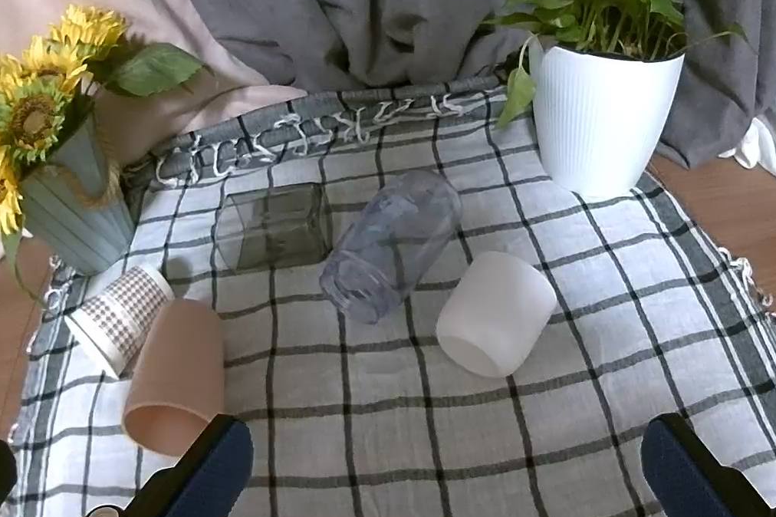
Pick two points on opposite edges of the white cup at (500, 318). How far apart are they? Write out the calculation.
Physical size ≈ 6.4 cm
Edges: (453, 290), (537, 340)
Size in the image = sqrt((537 - 453)^2 + (340 - 290)^2) = 98 px
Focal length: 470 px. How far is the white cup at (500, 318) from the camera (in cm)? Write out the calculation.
Depth = focal length * physical size / size in the image = 470 * 6.4 / 98 = 30.7 cm
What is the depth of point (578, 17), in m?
0.332
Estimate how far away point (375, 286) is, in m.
0.326
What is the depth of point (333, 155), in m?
0.501
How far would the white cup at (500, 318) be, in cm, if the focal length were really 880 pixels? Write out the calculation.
Depth = focal length * physical size / size in the image = 880 * 6.4 / 98 = 57.5 cm
